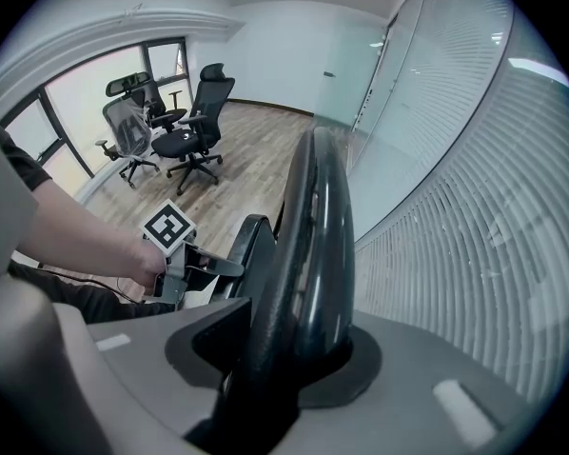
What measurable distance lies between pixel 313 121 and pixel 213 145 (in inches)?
103.57

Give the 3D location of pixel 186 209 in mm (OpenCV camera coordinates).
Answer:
(-932, -171, 1191)

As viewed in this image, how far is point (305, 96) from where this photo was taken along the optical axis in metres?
2.678

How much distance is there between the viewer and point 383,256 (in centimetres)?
52.8

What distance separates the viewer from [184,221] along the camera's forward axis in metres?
0.197

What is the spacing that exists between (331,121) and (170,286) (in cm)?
396.2

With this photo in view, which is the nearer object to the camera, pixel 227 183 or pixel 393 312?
pixel 393 312

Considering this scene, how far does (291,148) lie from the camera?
198.8 centimetres

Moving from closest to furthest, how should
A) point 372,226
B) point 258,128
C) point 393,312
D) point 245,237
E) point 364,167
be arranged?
point 245,237
point 393,312
point 372,226
point 364,167
point 258,128

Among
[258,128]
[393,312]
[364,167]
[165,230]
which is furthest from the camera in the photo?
[258,128]

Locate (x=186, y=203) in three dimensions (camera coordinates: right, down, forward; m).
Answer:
(-0.955, -0.243, 1.233)

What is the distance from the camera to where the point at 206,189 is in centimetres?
135.0

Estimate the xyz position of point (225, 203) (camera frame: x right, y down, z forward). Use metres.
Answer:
(-0.560, -0.232, 1.284)

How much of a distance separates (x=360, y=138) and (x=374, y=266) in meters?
1.855

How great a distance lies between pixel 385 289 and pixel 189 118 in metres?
1.531

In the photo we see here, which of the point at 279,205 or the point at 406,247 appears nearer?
the point at 406,247

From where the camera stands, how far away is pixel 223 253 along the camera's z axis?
1.023 meters

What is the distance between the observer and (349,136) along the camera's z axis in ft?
8.577

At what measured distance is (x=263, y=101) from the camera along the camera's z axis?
305.9 cm

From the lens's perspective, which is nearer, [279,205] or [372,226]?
[372,226]

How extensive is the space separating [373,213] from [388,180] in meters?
0.201

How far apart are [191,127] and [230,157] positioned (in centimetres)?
61.2

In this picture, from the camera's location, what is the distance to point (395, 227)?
51.3 centimetres
